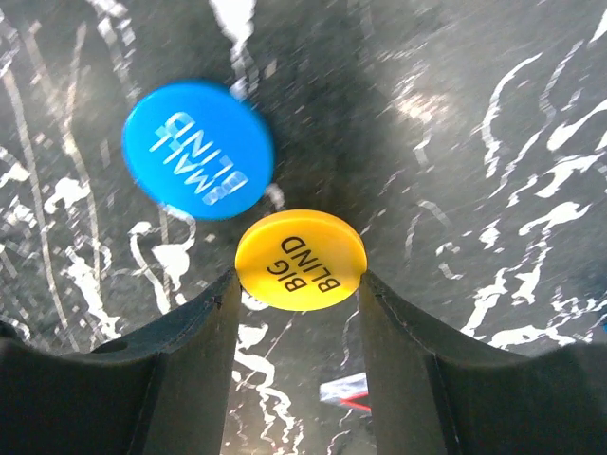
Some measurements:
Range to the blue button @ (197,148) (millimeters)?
The depth is 123 millimeters.
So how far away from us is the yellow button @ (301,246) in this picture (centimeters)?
The camera is 13.5 centimeters from the yellow button @ (301,246).
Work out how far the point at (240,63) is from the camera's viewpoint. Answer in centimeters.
The camera is 11.1 centimeters from the point at (240,63).
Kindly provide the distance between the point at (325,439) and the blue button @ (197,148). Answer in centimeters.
Around 24.8 centimeters, point to point.
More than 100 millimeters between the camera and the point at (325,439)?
yes
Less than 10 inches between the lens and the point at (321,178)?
yes
